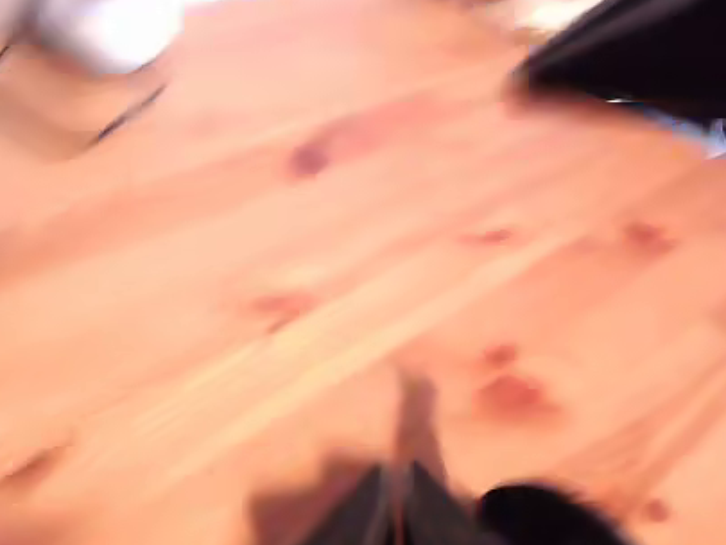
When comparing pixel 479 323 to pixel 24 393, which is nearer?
pixel 24 393

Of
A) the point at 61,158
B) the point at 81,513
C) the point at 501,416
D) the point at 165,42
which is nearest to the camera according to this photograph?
the point at 81,513

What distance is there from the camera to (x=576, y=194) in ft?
1.892

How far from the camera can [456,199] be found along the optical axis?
0.544 m

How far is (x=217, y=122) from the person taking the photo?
0.557 m

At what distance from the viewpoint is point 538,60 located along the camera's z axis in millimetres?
245

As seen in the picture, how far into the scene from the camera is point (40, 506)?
1.057 feet

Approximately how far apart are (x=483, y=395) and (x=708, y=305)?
18.7 centimetres

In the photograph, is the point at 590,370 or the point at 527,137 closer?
the point at 590,370

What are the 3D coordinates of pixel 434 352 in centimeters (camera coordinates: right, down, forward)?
(3.8, 4.3, 43.0)

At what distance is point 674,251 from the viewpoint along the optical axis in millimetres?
546

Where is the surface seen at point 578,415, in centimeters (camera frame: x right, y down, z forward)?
(11.2, 7.4, 41.5)

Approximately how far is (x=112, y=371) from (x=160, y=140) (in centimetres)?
19.7

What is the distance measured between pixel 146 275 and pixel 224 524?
157mm

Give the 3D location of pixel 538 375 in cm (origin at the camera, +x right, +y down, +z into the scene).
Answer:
(9.5, 5.6, 43.2)

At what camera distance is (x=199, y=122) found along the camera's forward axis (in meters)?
0.553

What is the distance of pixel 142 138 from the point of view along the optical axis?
0.525 metres

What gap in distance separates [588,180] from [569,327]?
169 mm

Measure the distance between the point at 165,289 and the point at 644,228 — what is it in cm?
32.9

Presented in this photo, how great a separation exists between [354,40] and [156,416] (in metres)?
0.425

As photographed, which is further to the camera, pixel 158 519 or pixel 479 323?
pixel 479 323

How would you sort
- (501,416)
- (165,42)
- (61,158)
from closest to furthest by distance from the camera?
(501,416)
(61,158)
(165,42)

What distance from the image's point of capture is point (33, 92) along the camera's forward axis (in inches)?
21.25
